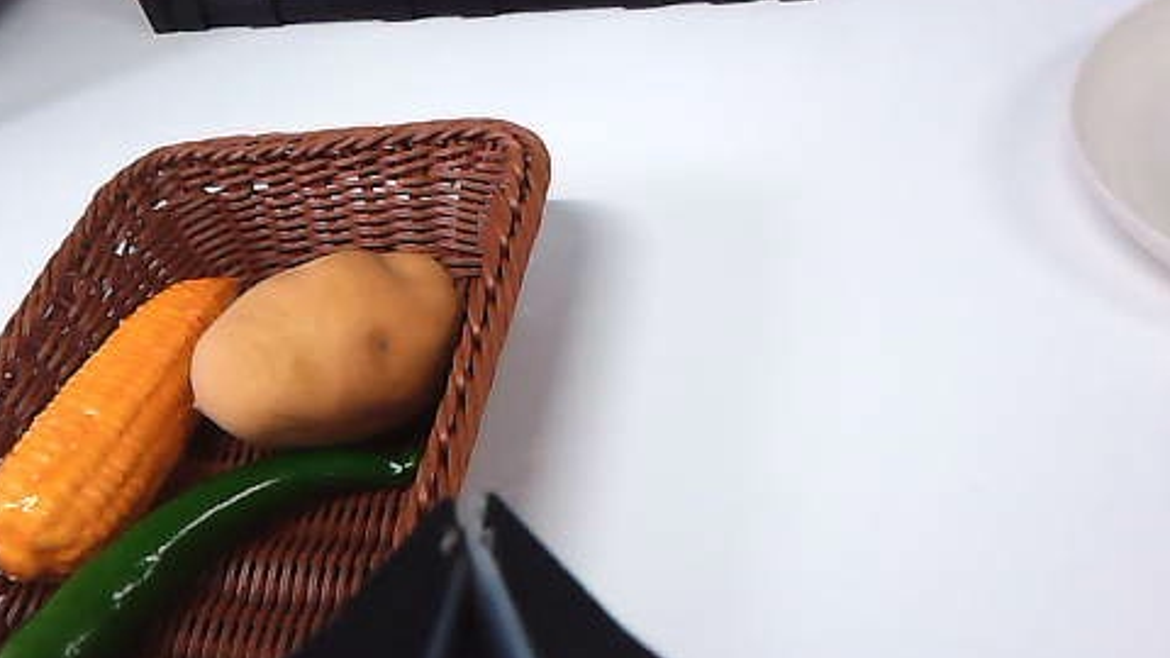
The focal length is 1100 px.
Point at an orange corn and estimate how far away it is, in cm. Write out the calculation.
Position in the image: (113, 425)
Edges: (0, 570), (239, 287)
Size in pixels = sqrt((239 - 0)^2 + (570 - 287)^2) = 370 px
True size: about 13.3 cm
Depth = focal length * true size / size in pixels = 1100 * 13.3 / 370 = 39.5 cm
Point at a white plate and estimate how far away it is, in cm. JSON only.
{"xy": [1163, 123], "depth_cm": 40.9}
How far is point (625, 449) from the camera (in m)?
0.380
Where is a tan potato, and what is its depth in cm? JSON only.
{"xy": [325, 349], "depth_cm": 34.5}
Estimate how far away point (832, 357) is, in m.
0.384
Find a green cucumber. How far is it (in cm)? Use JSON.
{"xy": [174, 571], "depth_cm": 34.8}
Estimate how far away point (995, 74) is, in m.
0.466
